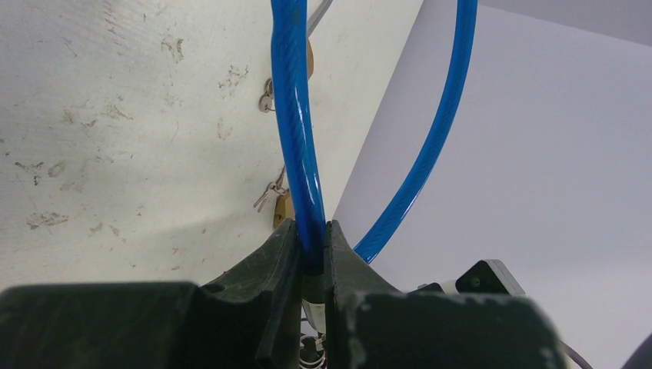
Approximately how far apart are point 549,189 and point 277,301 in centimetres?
81.2

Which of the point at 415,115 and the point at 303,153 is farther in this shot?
the point at 415,115

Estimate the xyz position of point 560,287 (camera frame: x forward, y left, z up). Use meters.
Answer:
(0.713, -0.514, -0.214)

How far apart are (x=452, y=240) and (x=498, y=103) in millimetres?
326

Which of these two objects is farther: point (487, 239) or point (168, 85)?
point (487, 239)

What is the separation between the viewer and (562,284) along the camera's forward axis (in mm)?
713

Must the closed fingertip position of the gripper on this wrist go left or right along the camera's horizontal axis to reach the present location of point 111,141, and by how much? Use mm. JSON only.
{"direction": "left", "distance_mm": 132}

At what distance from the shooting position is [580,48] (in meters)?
0.687

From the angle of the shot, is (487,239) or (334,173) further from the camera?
(487,239)

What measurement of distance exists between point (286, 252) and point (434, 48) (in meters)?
0.805

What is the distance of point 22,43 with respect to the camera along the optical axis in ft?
0.502

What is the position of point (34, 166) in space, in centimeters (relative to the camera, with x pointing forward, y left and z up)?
(17.8, 15.7, 1.2)

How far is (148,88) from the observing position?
0.220 metres

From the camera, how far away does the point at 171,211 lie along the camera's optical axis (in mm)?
291

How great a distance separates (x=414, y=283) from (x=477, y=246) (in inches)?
6.70

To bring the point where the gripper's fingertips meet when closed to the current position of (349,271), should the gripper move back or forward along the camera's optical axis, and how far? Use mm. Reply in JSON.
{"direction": "back", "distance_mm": 63}

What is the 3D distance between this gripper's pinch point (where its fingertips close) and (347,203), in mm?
699

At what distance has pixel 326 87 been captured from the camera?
18.40 inches

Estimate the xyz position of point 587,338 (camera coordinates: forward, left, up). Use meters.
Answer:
(0.703, -0.564, -0.321)

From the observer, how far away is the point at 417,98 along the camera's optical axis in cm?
78.7

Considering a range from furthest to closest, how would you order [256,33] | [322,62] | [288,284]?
[322,62] → [256,33] → [288,284]

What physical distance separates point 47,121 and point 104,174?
0.051 metres

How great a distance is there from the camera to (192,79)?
9.87 inches

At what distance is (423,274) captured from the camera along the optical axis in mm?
797

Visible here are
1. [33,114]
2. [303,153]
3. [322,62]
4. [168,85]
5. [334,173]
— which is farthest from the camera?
[334,173]

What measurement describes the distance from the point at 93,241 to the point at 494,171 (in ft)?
2.471

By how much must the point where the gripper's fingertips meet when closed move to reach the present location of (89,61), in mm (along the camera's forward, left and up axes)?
(32, 124, 87)
